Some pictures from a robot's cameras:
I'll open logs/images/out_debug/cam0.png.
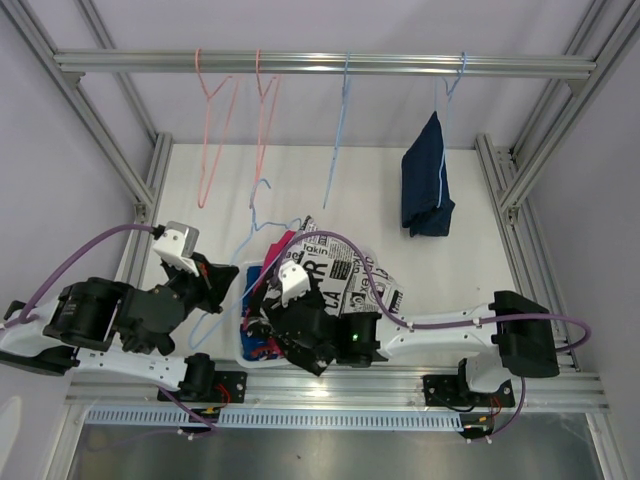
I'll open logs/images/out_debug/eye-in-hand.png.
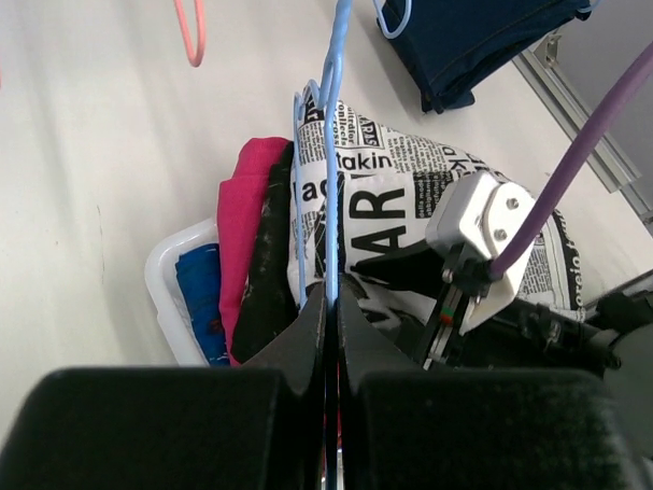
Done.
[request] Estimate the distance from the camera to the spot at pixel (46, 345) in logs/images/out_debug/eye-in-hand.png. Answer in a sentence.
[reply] Along the camera's viewing axis, the spot at pixel (46, 345) in logs/images/out_debug/eye-in-hand.png is 16in out.
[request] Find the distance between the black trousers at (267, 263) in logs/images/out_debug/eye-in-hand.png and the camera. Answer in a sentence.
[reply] The camera depth at the black trousers at (267, 263) in logs/images/out_debug/eye-in-hand.png is 14in.
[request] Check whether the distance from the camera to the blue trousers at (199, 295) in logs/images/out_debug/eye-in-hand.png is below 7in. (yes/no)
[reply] no
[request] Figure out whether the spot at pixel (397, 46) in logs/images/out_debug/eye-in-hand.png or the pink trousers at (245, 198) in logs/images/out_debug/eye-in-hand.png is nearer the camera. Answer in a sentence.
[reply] For the pink trousers at (245, 198) in logs/images/out_debug/eye-in-hand.png versus the spot at pixel (397, 46) in logs/images/out_debug/eye-in-hand.png, closer to the camera is the pink trousers at (245, 198) in logs/images/out_debug/eye-in-hand.png.
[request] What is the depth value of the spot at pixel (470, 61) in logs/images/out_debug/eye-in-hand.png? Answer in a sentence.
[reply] The camera is separated from the spot at pixel (470, 61) in logs/images/out_debug/eye-in-hand.png by 20in.
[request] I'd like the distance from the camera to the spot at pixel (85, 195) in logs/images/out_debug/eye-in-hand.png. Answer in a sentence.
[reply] The distance between the lens and the spot at pixel (85, 195) in logs/images/out_debug/eye-in-hand.png is 19in.
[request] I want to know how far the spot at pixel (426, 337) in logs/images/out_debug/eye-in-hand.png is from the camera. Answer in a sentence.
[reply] The estimated depth of the spot at pixel (426, 337) in logs/images/out_debug/eye-in-hand.png from the camera is 8in.
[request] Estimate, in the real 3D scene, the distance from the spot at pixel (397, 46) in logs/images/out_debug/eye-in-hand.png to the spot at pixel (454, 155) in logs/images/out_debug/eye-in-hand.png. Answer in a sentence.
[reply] distance from the spot at pixel (397, 46) in logs/images/out_debug/eye-in-hand.png to the spot at pixel (454, 155) in logs/images/out_debug/eye-in-hand.png is roughly 15in
